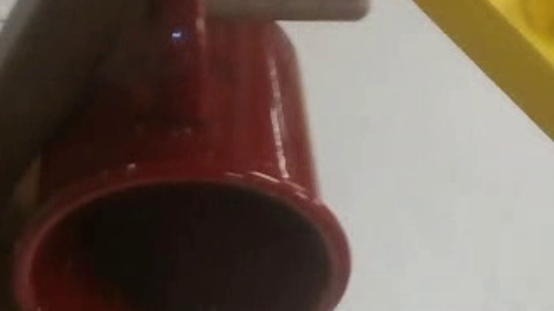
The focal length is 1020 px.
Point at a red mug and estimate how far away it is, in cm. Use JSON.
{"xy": [181, 249], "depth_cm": 36.5}
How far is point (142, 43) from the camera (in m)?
0.270
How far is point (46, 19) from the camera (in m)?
0.260
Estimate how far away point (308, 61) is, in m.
0.531
